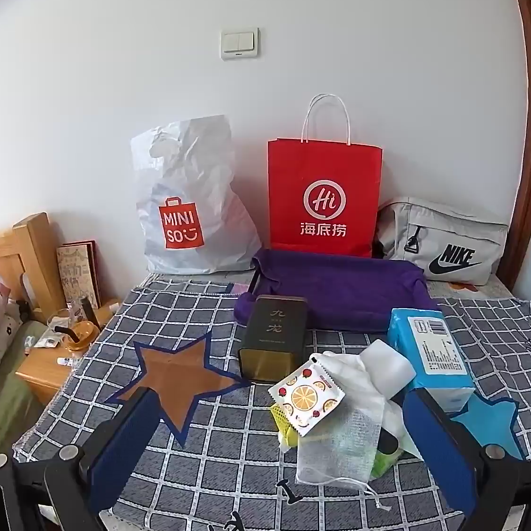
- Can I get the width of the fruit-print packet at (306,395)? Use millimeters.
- 61 mm
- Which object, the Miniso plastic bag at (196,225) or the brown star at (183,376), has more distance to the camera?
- The Miniso plastic bag
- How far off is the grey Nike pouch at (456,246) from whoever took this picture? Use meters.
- 0.563 m
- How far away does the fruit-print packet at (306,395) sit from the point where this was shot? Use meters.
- 0.288 m
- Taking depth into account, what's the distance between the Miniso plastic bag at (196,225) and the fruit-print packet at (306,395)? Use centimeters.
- 37.6 cm
